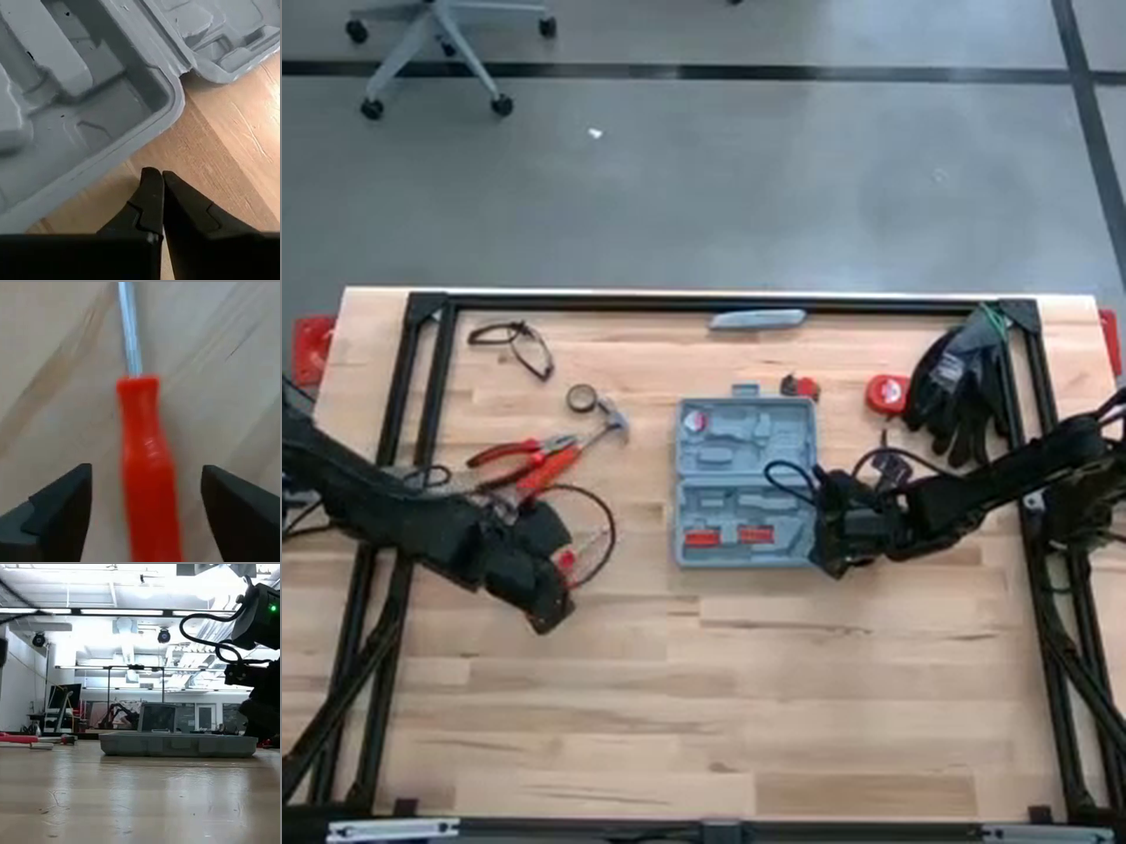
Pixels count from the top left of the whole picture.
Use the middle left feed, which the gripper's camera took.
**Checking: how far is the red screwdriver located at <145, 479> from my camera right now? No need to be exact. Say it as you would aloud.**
Eleven centimetres.

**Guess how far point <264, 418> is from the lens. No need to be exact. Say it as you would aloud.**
Twelve centimetres.

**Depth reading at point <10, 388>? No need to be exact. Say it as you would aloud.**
Eleven centimetres.

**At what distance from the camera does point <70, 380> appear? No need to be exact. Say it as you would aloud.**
Eleven centimetres.

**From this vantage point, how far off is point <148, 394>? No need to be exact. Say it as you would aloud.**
Eleven centimetres.

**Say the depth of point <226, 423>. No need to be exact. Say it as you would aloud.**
Twelve centimetres.

